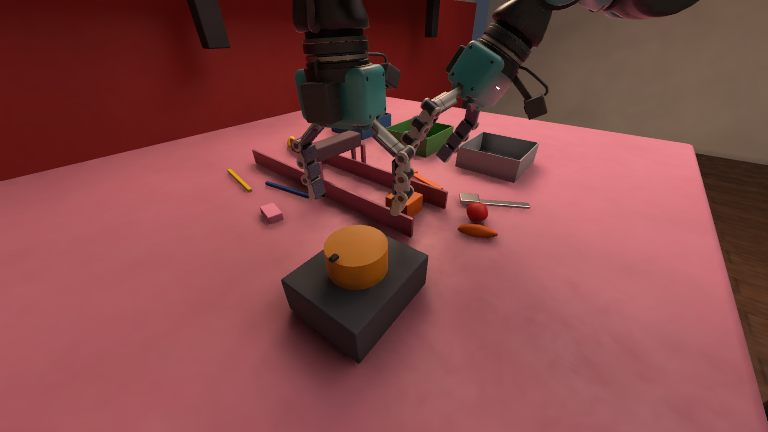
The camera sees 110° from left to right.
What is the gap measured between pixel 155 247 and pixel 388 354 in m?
0.392

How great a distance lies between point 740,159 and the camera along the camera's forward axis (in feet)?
8.373

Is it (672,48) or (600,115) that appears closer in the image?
(672,48)

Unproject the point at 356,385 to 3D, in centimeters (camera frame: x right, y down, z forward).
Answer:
(-2.5, 15.7, 25.3)

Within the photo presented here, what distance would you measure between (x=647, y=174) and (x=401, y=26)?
6.282 feet

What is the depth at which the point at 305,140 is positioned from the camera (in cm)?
33.4

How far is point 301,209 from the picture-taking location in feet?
1.648

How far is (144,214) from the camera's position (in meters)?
0.494

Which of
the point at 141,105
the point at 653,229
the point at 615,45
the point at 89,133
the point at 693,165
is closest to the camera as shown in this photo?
the point at 653,229

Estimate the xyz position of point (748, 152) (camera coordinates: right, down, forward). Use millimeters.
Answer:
(3339, -582, 2504)

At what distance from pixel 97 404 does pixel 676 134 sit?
4.174 meters

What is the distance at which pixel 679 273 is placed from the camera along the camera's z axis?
1.188 ft

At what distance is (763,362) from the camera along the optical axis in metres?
1.029

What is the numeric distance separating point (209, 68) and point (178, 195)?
0.927m

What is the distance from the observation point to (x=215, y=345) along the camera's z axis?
0.287 metres

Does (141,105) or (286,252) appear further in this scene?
(141,105)

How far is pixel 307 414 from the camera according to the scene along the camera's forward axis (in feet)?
0.768

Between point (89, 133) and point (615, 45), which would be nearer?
point (89, 133)

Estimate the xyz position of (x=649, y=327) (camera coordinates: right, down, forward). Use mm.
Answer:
(289, 122, 298)

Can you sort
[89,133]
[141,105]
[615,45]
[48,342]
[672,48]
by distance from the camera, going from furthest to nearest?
1. [615,45]
2. [672,48]
3. [141,105]
4. [89,133]
5. [48,342]

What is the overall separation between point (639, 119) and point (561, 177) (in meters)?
3.359

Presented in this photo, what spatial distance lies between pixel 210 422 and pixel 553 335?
13.22 inches

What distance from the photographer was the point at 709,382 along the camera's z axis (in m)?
0.251
